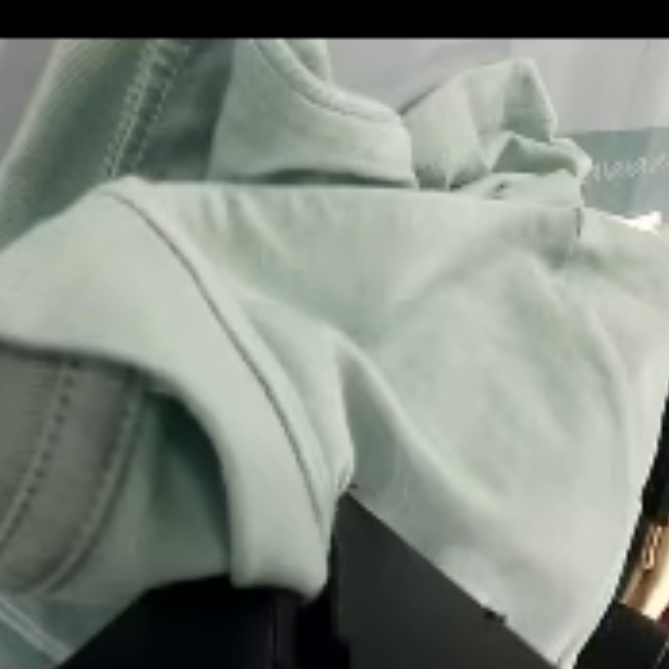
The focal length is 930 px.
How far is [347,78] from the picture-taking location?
23.4 cm

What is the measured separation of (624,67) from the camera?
1.268ft

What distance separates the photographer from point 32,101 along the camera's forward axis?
159mm

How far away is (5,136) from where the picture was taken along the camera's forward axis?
0.16 meters

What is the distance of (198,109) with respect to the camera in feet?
0.59

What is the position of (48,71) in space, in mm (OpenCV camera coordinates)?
(-49, -45, 160)

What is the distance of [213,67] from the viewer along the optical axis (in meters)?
0.18

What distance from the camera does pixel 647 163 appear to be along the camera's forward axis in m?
0.46

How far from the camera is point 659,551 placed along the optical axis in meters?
0.69

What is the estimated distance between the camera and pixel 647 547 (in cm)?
69.1
